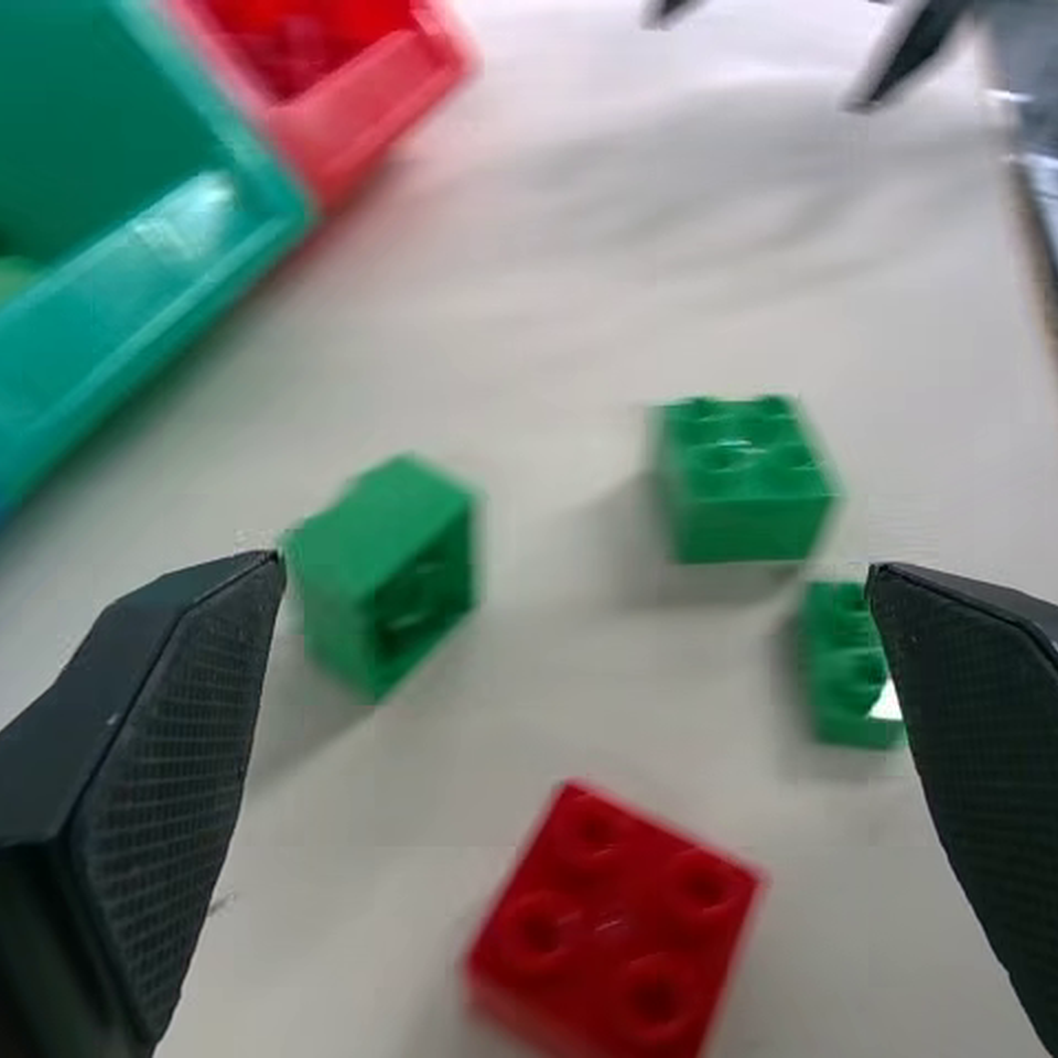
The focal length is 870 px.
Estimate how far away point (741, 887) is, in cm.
11.5
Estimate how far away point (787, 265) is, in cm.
26.2
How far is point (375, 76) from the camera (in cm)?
27.4
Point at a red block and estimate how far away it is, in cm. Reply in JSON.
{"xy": [618, 918], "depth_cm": 11.6}
